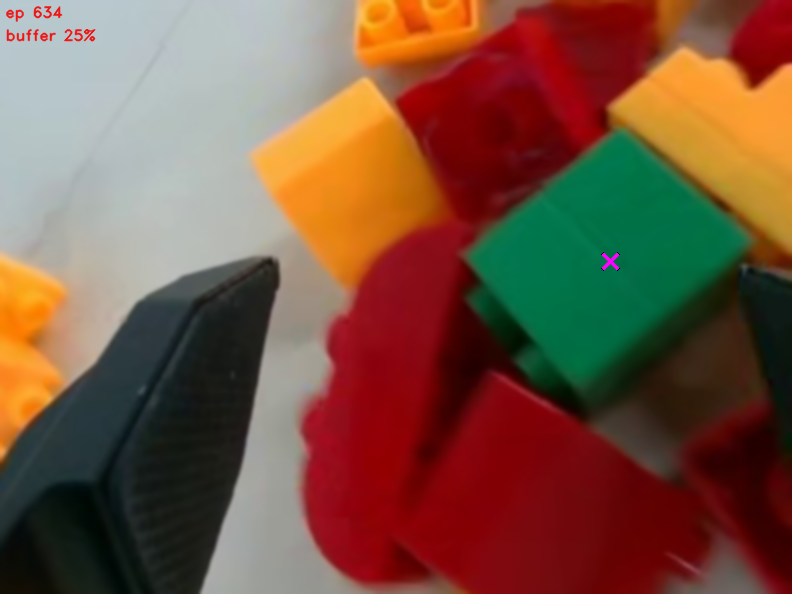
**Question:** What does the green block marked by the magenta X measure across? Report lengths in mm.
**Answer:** About 36mm across.

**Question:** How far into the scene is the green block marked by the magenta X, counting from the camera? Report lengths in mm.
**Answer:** Somewhere near 108mm.

